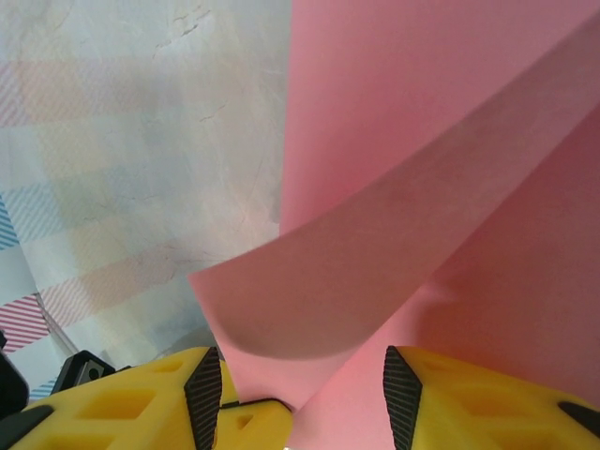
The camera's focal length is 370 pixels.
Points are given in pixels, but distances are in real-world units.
What's the as-the-crow-flies distance from the point at column 517, row 44 to the point at column 402, row 102? -> Approx. 2 cm.
What's the as-the-crow-flies distance from the point at column 308, row 243 to the point at column 104, row 173? -> Approx. 17 cm.
What's the as-the-crow-flies distance from the point at column 586, row 213 to the point at column 209, row 186? -> Approx. 11 cm.
